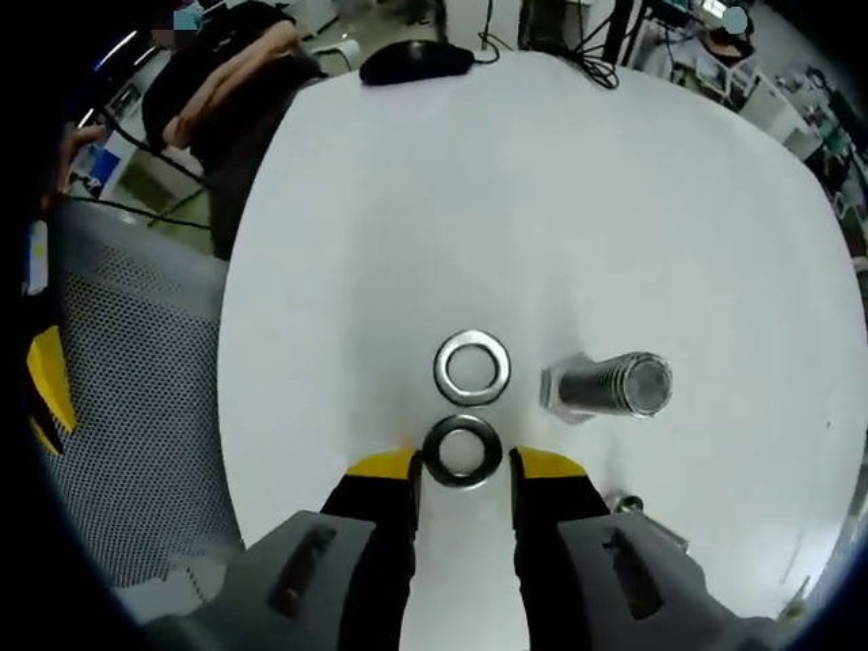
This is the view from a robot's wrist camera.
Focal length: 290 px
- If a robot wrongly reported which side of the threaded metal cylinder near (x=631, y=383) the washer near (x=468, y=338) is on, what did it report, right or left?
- right
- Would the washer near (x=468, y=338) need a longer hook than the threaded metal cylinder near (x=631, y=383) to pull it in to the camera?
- yes
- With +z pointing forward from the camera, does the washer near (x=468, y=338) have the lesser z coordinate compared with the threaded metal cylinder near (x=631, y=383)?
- no
